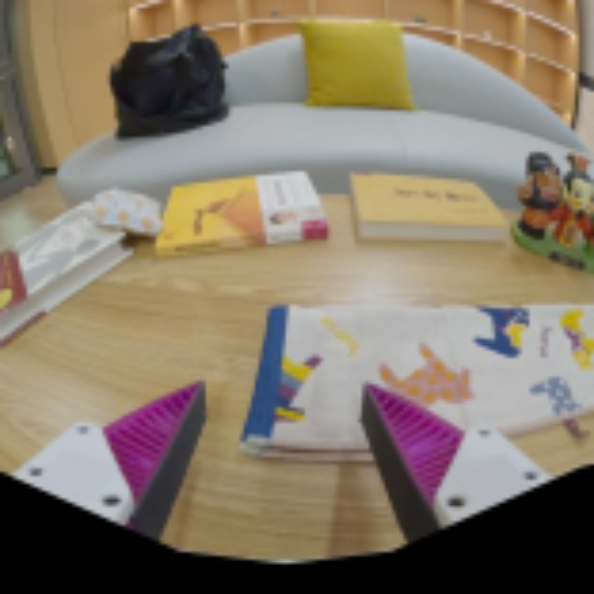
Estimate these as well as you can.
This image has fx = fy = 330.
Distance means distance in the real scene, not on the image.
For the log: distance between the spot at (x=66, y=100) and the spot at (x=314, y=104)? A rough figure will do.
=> Straight line: 76 in.
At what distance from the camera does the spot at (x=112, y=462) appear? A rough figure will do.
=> It's about 3 in away.
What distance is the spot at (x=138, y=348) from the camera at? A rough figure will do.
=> The depth is 11 in.
